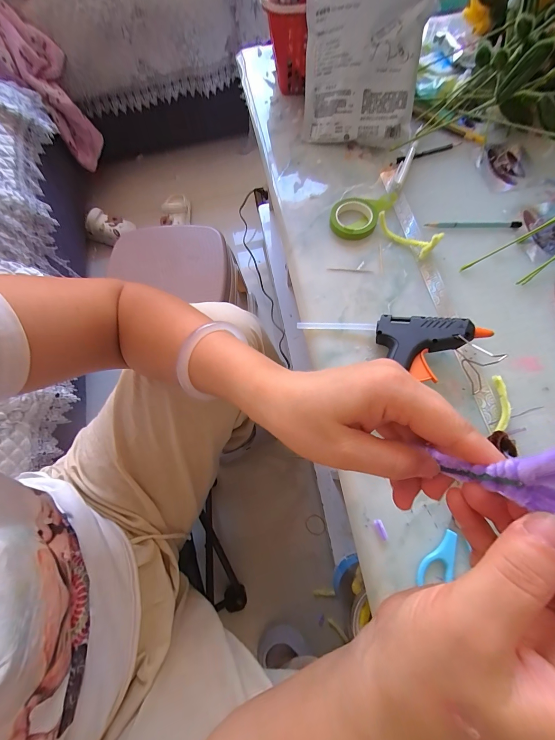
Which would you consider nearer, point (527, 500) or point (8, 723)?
point (527, 500)

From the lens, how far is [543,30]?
406 millimetres

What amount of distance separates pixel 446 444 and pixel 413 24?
55.4 centimetres

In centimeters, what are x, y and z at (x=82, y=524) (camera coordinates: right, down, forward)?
(-22.6, 18.0, 33.7)

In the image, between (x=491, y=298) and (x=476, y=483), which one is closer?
(x=476, y=483)

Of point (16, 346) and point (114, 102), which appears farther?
point (114, 102)

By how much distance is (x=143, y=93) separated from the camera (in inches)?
36.74

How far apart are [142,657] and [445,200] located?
693 millimetres

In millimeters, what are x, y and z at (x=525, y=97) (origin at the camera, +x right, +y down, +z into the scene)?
(363, -398, 424)

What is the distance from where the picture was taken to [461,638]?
105 mm

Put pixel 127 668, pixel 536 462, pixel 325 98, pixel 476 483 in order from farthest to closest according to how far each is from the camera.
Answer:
pixel 325 98 > pixel 127 668 > pixel 476 483 > pixel 536 462

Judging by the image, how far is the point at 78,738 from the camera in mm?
271

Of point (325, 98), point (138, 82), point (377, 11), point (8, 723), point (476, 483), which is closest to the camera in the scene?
point (476, 483)

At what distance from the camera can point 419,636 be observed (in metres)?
0.114

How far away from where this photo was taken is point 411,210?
405 millimetres

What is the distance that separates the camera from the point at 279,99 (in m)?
0.512

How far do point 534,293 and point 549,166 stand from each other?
0.770ft

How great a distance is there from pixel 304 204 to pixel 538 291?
326 mm

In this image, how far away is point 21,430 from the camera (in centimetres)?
49.6

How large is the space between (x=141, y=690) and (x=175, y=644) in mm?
66

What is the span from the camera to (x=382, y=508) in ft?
0.918

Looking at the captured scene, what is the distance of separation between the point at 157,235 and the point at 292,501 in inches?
42.08

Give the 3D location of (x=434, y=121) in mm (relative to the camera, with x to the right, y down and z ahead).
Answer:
(239, -378, 442)
